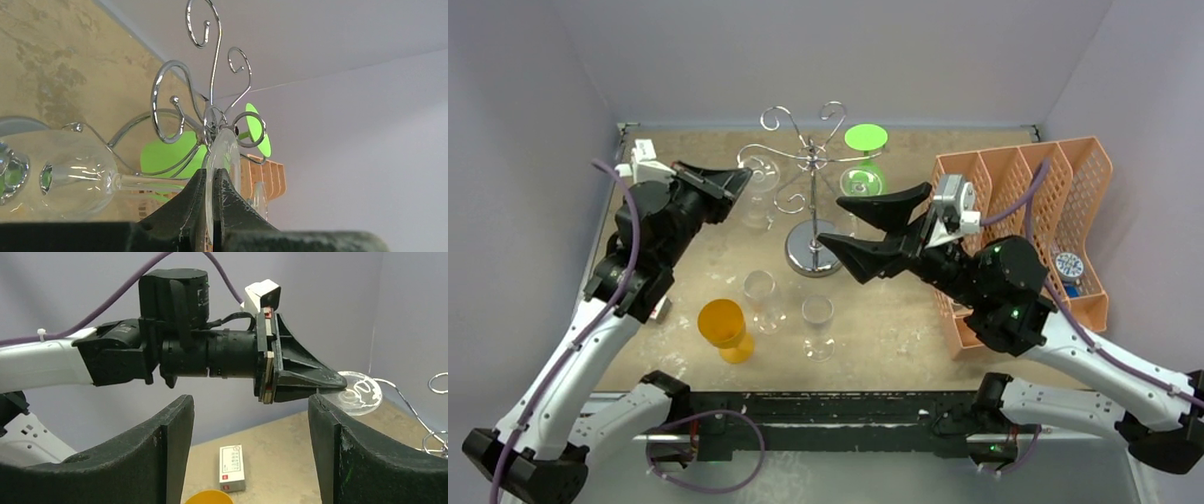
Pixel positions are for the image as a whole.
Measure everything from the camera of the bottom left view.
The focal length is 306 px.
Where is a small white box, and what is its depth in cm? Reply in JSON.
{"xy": [232, 466], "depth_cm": 69.6}
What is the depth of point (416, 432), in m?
0.795
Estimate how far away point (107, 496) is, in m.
0.061
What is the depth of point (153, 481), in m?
0.088
